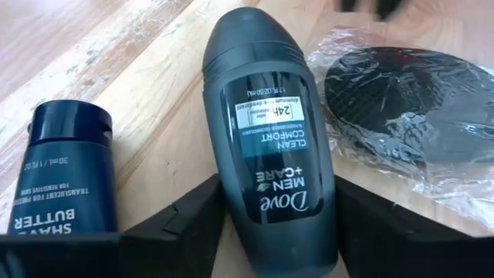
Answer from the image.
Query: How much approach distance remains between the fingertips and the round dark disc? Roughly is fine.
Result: 29 mm.
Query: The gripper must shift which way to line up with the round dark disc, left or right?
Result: Right.
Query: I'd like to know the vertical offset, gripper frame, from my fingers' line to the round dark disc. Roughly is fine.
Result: Up by 33 mm.
